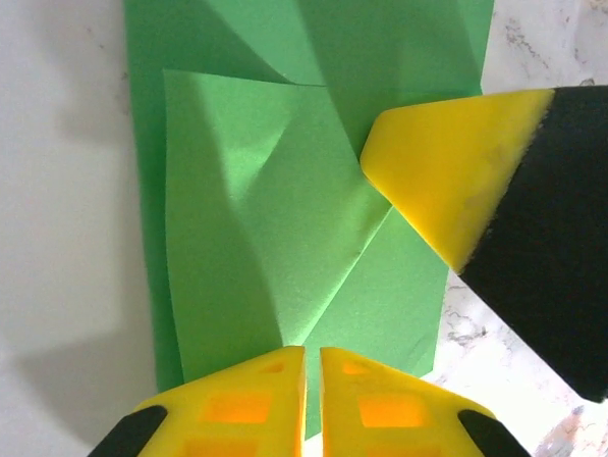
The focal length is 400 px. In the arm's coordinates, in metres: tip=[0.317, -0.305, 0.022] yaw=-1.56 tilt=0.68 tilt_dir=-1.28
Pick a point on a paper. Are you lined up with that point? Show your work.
Paper: at (364, 48)
Spot straight below the gripper: (291, 349)
Error right in the picture: about 0.022 m
Error up in the picture: about 0.072 m
Picture right, in the arm's axes = (cos(yaw), sin(yaw)) = (cos(-1.56), sin(-1.56)) = (0.011, -1.000)
Picture up, in the arm's axes = (-sin(yaw), cos(yaw)) = (1.000, 0.011)
Move = error right * picture right + error up * picture up = 0.022 * (0.011, -1.000) + 0.072 * (1.000, 0.011) = (0.072, -0.021) m
New position = tip + move = (0.317, -0.305) + (0.072, -0.021) = (0.389, -0.326) m
Distance to move = sqrt(0.072^2 + (-0.021)^2) = 0.075 m
Lined up (within 0.02 m)? 0.075 >= 0.02, so no
